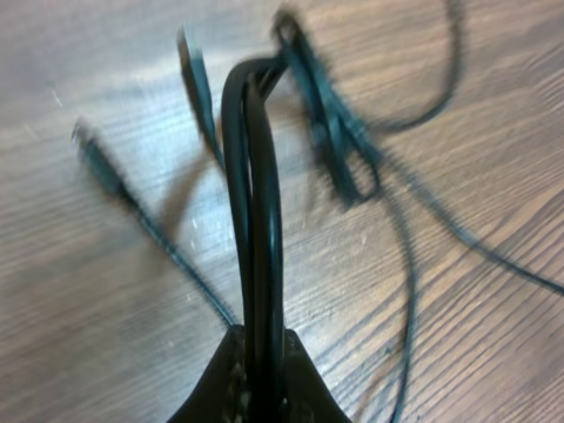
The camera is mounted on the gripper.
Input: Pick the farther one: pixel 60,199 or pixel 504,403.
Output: pixel 504,403
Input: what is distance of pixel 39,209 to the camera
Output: 17.5 cm
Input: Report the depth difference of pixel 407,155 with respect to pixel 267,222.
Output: 15.5 cm
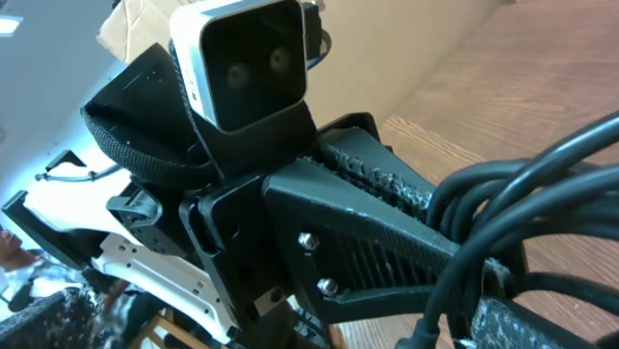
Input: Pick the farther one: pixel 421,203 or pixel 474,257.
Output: pixel 421,203
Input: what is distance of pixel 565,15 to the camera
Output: 73.3 cm
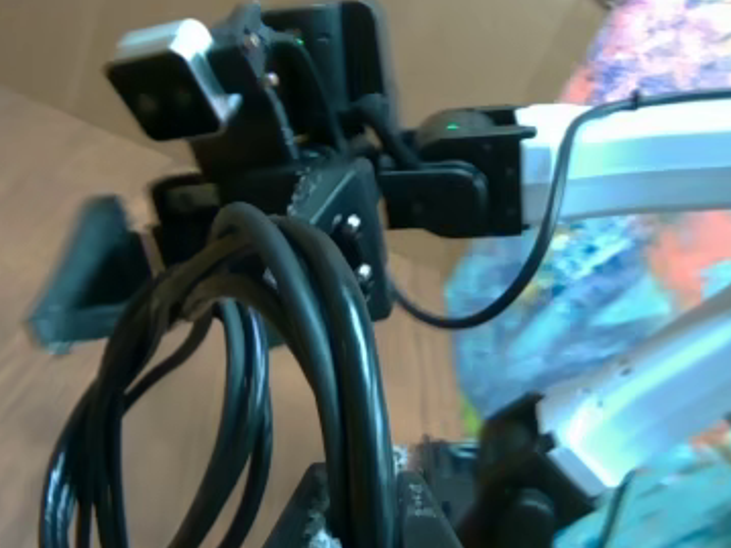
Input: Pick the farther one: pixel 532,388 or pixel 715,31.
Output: pixel 532,388
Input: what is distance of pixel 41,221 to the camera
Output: 68.9 cm
